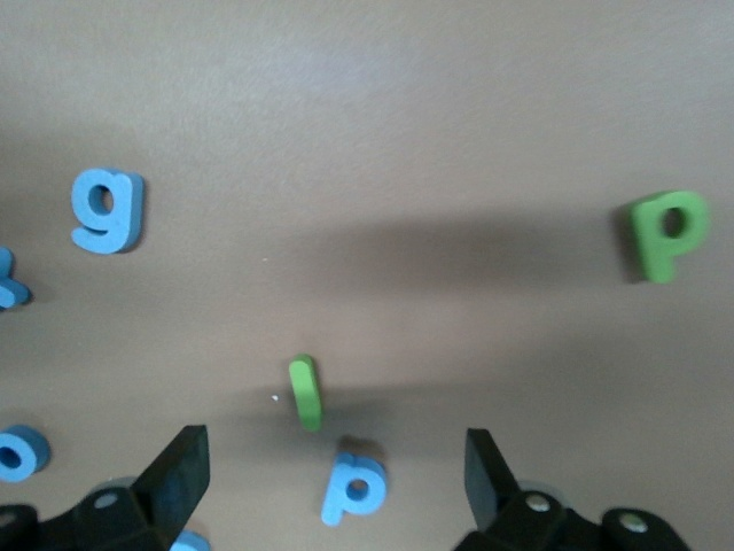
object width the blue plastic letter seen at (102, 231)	25 mm
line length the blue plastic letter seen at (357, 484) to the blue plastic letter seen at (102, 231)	155 mm
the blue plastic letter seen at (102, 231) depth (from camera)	178 mm
